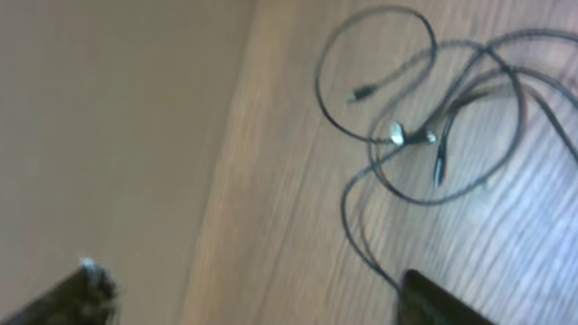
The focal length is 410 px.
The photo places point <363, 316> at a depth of 492 millimeters.
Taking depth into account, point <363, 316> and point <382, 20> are 342 millimeters apart.
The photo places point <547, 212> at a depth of 373 millimeters.
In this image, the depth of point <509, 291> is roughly 394 millimeters.
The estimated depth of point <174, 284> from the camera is 703 millimeters.
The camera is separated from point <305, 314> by 547 millimeters.
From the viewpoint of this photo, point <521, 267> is 388 millimeters away.
